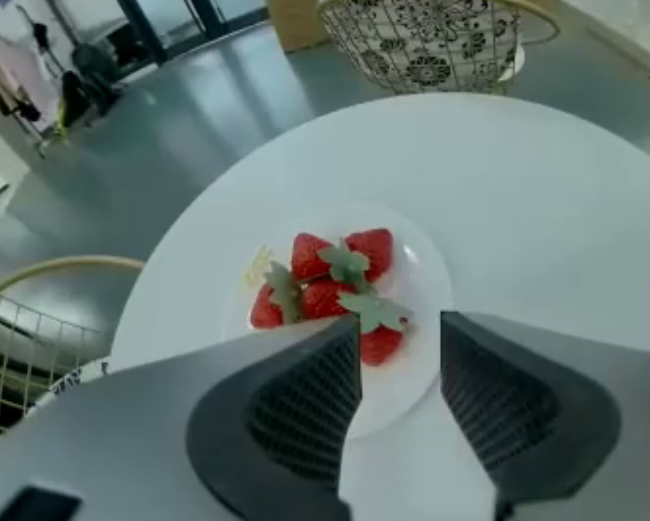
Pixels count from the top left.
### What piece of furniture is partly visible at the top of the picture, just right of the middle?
A wire-frame chair with a floral cushion

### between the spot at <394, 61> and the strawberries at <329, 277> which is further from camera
spot at <394, 61>

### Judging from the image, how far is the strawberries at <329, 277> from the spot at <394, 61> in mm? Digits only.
510

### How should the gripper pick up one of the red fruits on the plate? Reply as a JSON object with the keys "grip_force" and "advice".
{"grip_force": "gentle", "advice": "Close the fingers softly around the sides of a single fruit and lift it straight up, without squashing it or knocking the others."}

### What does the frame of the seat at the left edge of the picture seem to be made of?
Gold-coloured metal wire

